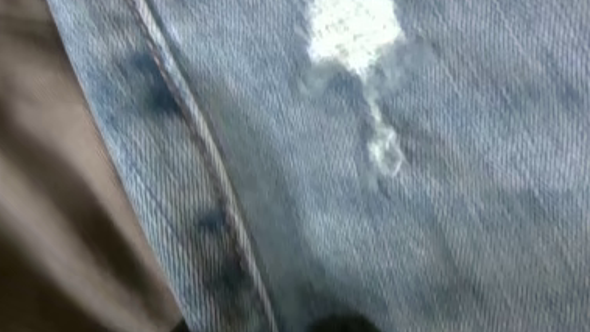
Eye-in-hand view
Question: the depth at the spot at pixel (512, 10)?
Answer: Around 8.6 centimeters.

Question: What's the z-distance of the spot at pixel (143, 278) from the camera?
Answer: Around 9.4 centimeters.

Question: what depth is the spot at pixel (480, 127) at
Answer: Around 8.7 centimeters.

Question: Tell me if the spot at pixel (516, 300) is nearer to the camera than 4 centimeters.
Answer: No.

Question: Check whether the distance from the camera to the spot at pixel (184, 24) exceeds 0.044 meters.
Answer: Yes.

